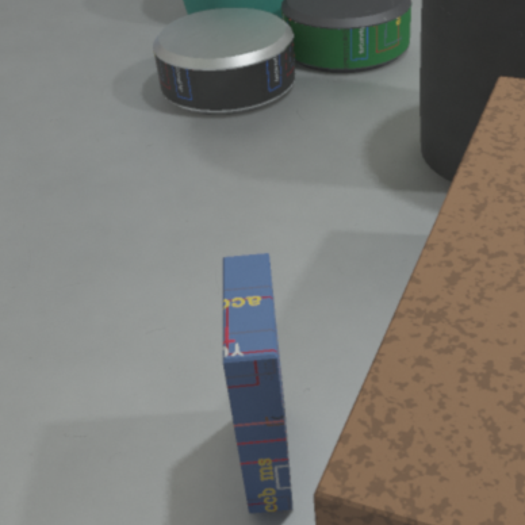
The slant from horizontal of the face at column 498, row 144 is 0 degrees.
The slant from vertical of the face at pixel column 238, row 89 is 0 degrees.
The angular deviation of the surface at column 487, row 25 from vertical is 1 degree.
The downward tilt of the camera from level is 38 degrees.
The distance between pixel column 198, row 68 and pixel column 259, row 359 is 283 millimeters.
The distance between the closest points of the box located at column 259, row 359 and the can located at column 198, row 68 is 230 millimeters.
